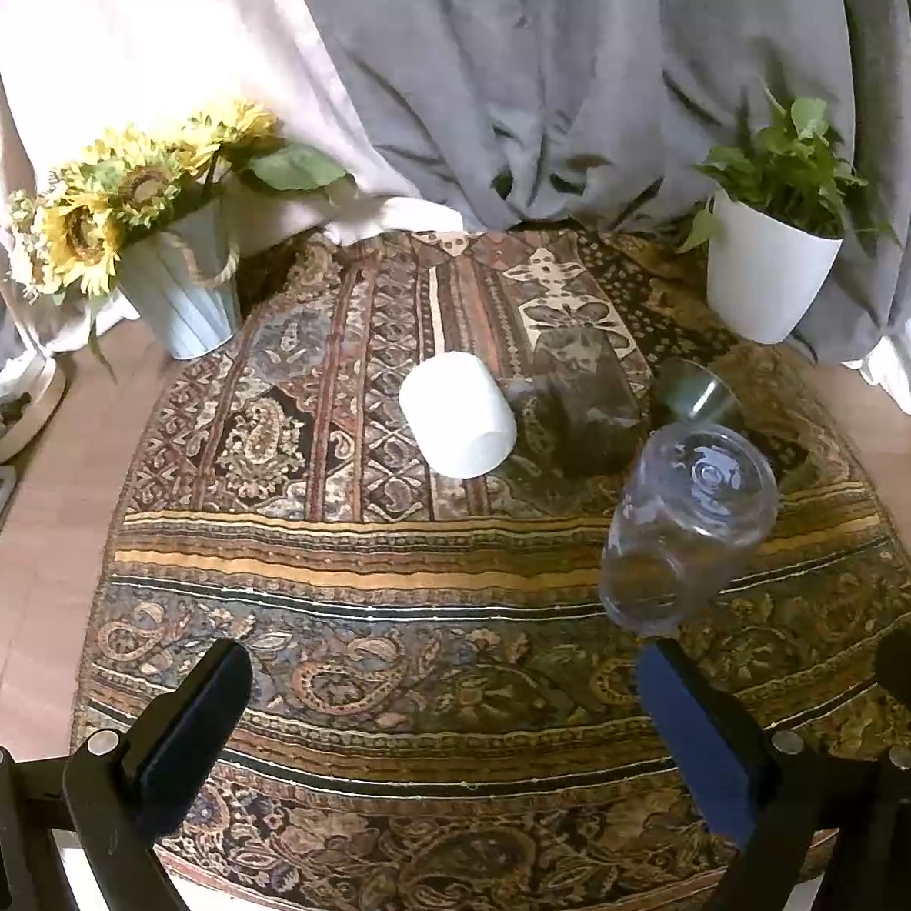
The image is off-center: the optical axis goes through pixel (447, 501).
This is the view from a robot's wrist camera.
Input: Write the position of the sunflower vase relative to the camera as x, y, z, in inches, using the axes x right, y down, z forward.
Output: -10.1, -8.2, 14.8
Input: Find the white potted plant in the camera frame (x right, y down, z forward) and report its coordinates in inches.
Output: 12.0, -8.8, 12.8
